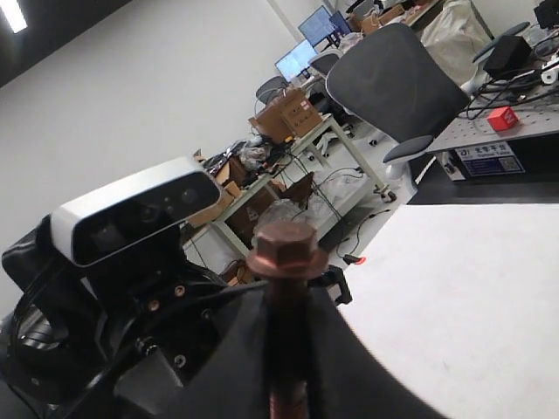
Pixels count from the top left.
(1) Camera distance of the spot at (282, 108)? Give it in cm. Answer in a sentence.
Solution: Looking through the camera, the spot at (282, 108) is about 250 cm away.
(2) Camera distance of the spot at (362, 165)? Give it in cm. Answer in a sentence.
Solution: Looking through the camera, the spot at (362, 165) is about 261 cm away.
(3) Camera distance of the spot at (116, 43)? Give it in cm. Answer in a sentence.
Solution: Looking through the camera, the spot at (116, 43) is about 351 cm away.
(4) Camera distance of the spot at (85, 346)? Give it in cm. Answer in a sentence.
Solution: Looking through the camera, the spot at (85, 346) is about 21 cm away.
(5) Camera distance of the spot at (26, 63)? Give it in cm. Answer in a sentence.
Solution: Looking through the camera, the spot at (26, 63) is about 330 cm away.
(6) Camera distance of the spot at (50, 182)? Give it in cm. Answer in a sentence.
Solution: Looking through the camera, the spot at (50, 182) is about 333 cm away.
